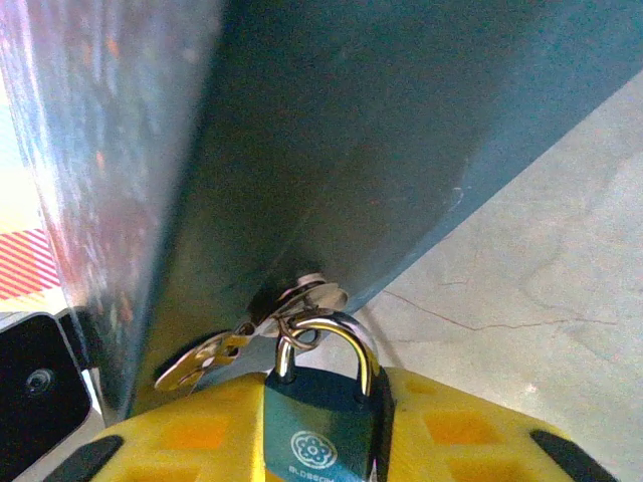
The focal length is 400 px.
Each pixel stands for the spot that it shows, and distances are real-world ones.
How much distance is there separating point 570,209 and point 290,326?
60mm

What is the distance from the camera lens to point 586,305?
3.00 inches

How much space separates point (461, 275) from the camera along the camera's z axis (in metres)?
0.10

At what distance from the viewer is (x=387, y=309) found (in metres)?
0.12

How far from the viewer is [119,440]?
62 millimetres

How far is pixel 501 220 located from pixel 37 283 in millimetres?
634

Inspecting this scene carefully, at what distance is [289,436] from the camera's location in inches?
3.26

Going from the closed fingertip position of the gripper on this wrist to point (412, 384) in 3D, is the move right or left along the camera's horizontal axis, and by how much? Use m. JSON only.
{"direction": "right", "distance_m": 0.018}

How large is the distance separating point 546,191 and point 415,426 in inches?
2.03

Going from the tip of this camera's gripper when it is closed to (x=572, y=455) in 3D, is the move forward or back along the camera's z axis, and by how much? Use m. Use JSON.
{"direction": "back", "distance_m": 0.036}

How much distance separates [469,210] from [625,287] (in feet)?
0.10

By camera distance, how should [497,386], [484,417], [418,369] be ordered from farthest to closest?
[418,369] → [497,386] → [484,417]

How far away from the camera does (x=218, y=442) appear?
6.5 cm

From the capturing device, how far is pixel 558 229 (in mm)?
77

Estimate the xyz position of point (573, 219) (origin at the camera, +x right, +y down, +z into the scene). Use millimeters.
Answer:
(49, -4, 75)

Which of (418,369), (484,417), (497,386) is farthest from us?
(418,369)

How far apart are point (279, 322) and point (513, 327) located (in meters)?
0.05

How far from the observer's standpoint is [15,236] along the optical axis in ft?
1.77

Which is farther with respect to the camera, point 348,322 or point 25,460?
point 25,460

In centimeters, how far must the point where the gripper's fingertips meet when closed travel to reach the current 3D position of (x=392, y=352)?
3.7

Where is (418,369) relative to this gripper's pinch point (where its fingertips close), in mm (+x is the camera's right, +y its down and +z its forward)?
(28, 2, 23)

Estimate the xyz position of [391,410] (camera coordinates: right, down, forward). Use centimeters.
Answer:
(1.4, 3.1, 7.2)

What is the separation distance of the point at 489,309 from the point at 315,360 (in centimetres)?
8.1

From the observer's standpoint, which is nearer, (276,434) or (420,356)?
(276,434)

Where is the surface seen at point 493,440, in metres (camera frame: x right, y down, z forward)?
(0.028, 0.031, 0.062)

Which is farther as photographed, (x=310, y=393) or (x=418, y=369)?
(x=418, y=369)

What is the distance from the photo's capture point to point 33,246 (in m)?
0.55
